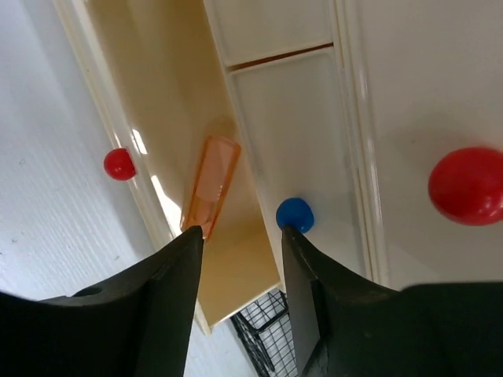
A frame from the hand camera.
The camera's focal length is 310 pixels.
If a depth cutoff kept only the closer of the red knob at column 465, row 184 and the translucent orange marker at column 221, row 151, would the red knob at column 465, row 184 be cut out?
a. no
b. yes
a
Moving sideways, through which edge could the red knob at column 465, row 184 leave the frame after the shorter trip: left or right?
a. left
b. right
b
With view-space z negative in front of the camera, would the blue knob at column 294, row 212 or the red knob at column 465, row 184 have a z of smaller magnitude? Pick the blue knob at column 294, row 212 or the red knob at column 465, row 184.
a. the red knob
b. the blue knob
a
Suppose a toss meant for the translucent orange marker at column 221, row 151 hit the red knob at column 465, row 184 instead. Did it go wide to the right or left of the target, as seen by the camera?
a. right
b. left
a
